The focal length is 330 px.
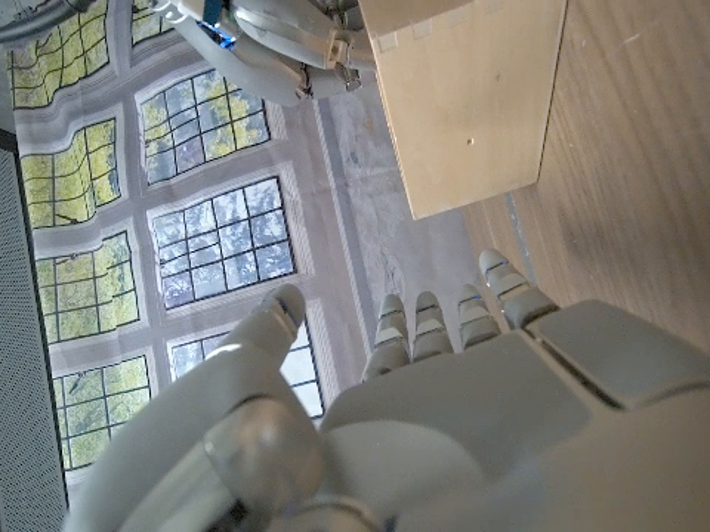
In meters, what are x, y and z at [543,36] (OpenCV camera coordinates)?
(0.092, -0.103, 0.155)

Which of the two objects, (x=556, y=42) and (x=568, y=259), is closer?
(x=556, y=42)

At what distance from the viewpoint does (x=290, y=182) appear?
608 millimetres

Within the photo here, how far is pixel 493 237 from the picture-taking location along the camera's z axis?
383 mm

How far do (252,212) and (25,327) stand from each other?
4.063 ft

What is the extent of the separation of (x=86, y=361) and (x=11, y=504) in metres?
0.846

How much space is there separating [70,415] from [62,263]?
0.287 m

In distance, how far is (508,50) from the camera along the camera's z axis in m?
0.158

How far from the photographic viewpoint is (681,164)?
104mm

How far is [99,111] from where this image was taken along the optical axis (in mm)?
757

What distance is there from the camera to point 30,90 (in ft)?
2.782

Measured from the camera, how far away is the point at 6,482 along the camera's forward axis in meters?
1.131

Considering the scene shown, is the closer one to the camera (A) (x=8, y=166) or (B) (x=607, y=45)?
(B) (x=607, y=45)

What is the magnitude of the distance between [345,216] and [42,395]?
1.387 meters

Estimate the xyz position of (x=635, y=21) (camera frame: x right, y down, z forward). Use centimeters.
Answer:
(10.0, -8.0, 11.0)

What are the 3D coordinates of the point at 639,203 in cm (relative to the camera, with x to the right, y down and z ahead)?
(11.9, -2.4, 12.8)

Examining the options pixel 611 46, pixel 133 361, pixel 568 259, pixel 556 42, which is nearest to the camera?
pixel 611 46

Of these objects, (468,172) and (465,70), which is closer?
(465,70)

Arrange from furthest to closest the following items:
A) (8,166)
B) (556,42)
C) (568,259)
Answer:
(8,166) > (568,259) > (556,42)

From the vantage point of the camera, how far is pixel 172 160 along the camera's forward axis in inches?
26.74

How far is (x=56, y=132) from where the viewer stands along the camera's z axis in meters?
0.812

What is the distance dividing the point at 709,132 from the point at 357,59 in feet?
0.638

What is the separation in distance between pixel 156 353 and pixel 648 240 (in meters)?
0.740
